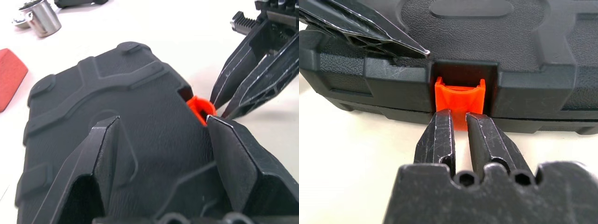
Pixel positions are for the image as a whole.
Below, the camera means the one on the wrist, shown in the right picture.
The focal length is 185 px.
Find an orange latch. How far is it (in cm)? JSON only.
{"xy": [459, 95], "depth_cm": 9.9}
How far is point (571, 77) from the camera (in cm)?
8.9
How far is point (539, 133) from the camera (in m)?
0.136
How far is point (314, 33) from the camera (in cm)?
11.7
